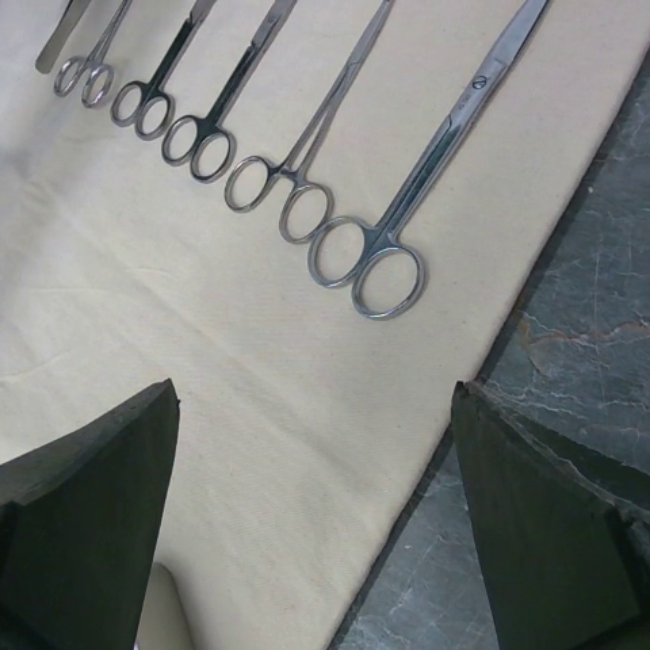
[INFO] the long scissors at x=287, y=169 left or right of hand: left
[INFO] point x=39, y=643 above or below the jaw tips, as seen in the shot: below
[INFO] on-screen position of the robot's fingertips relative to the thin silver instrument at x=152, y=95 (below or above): below
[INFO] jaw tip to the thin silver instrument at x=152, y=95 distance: 248 millimeters
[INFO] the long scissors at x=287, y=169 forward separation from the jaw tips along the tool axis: 144 millimeters
